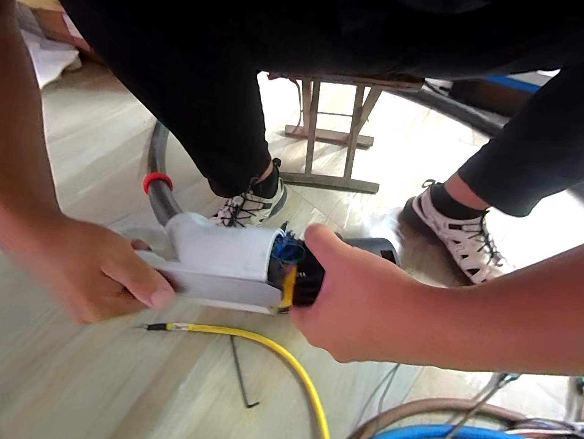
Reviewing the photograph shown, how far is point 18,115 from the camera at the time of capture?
0.722ft

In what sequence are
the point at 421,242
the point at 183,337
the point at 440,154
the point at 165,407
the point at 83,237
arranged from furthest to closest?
the point at 440,154 → the point at 421,242 → the point at 183,337 → the point at 165,407 → the point at 83,237

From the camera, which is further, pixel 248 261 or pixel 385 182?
pixel 385 182

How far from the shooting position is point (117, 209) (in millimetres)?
559

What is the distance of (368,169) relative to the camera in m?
1.105

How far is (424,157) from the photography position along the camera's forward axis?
3.266 ft

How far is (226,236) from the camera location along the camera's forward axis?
22.3cm

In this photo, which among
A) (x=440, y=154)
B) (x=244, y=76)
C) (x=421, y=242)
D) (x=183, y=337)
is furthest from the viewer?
(x=440, y=154)

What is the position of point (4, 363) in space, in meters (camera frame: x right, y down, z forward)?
(-0.422, 0.211, 0.371)

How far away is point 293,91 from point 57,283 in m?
0.890

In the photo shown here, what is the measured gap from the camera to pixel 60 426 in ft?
1.118

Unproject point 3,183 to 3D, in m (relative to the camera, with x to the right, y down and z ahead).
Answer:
(-0.214, -0.027, 0.187)

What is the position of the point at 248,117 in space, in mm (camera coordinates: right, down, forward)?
(-60, -142, 351)

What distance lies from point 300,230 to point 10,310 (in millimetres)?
519

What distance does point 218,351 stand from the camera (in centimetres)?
40.1

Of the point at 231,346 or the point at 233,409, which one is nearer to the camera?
the point at 233,409

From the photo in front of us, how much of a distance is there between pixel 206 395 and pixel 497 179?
568mm

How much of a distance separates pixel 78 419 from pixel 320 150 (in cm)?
74.5

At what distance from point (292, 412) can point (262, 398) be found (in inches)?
1.83

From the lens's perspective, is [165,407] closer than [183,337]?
Yes

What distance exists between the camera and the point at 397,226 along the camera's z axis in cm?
60.4

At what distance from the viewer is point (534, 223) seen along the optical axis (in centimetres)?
72.4

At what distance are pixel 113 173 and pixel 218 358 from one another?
525 mm
